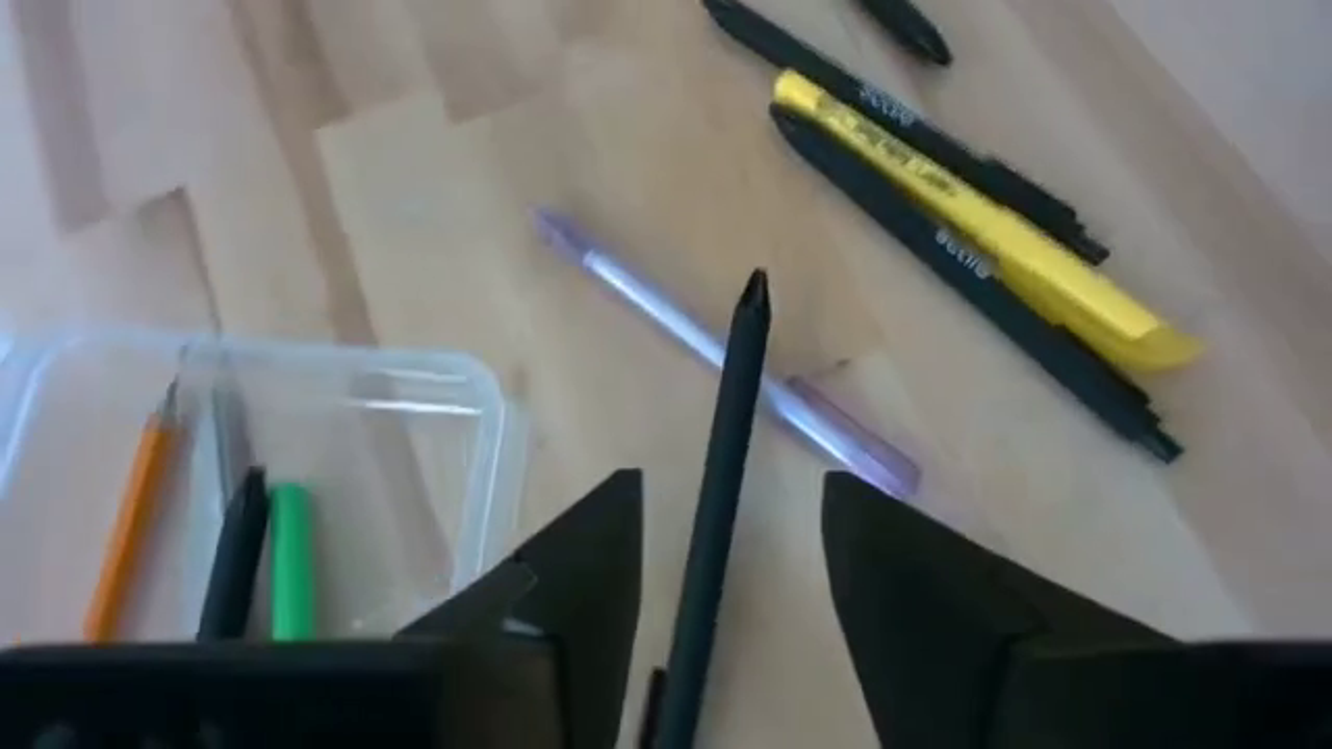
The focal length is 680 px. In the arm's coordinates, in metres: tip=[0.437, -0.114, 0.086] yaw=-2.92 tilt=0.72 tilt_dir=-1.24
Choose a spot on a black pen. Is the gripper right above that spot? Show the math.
Black pen: pixel (716, 500)
Where the gripper would land: (736, 548)
Gap right in the image: about -0.005 m
Gap up in the image: about 0.011 m
Image right, in the arm's axes = (cos(yaw), sin(yaw)) = (cos(-2.92), sin(-2.92)) = (-0.976, -0.220)
Image up, in the arm's axes = (-sin(yaw), cos(yaw)) = (0.220, -0.976)
Move = gap right * image right + gap up * image up = -0.005 * (-0.976, -0.220) + 0.011 * (0.220, -0.976) = (0.007, -0.010) m
Target = tip + move = (0.437, -0.114) + (0.007, -0.010) = (0.444, -0.124) m
Distance to move = sqrt(0.007^2 + (-0.010)^2) = 0.012 m
Lined up (within 0.02 m)? 0.012 < 0.02, so yes
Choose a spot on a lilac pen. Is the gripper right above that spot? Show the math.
Lilac pen: pixel (662, 311)
Where the gripper would land: (736, 548)
Gap right in the image: about -0.020 m
Gap up in the image: about 0.068 m
Image right, in the arm's axes = (cos(yaw), sin(yaw)) = (cos(-2.92), sin(-2.92)) = (-0.976, -0.220)
Image up, in the arm's axes = (-sin(yaw), cos(yaw)) = (0.220, -0.976)
Move = gap right * image right + gap up * image up = -0.020 * (-0.976, -0.220) + 0.068 * (0.220, -0.976) = (0.034, -0.062) m
Target = tip + move = (0.437, -0.114) + (0.034, -0.062) = (0.471, -0.176) m
Distance to move = sqrt(0.034^2 + (-0.062)^2) = 0.071 m
Lined up (within 0.02 m)? 0.071 >= 0.02, so no
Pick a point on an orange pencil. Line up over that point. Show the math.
Orange pencil: pixel (127, 519)
Where the gripper would land: (736, 548)
Gap right in the image: about -0.169 m
Gap up in the image: about 0.008 m
Image right, in the arm's axes = (cos(yaw), sin(yaw)) = (cos(-2.92), sin(-2.92)) = (-0.976, -0.220)
Image up, in the arm's axes = (-sin(yaw), cos(yaw)) = (0.220, -0.976)
Move = gap right * image right + gap up * image up = -0.169 * (-0.976, -0.220) + 0.008 * (0.220, -0.976) = (0.167, 0.029) m
Target = tip + move = (0.437, -0.114) + (0.167, 0.029) = (0.604, -0.085) m
Distance to move = sqrt(0.167^2 + 0.029^2) = 0.169 m
Already lined up (within 0.02 m)? 0.169 >= 0.02, so no
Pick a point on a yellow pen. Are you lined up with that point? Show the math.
Yellow pen: pixel (979, 219)
Where the gripper would land: (736, 548)
Gap right in the image: about 0.070 m
Gap up in the image: about 0.086 m
Image right, in the arm's axes = (cos(yaw), sin(yaw)) = (cos(-2.92), sin(-2.92)) = (-0.976, -0.220)
Image up, in the arm's axes = (-sin(yaw), cos(yaw)) = (0.220, -0.976)
Move = gap right * image right + gap up * image up = 0.070 * (-0.976, -0.220) + 0.086 * (0.220, -0.976) = (-0.049, -0.099) m
Target = tip + move = (0.437, -0.114) + (-0.049, -0.099) = (0.388, -0.213) m
Distance to move = sqrt((-0.049)^2 + (-0.099)^2) = 0.110 m
Lined up (within 0.02 m)? 0.110 >= 0.02, so no
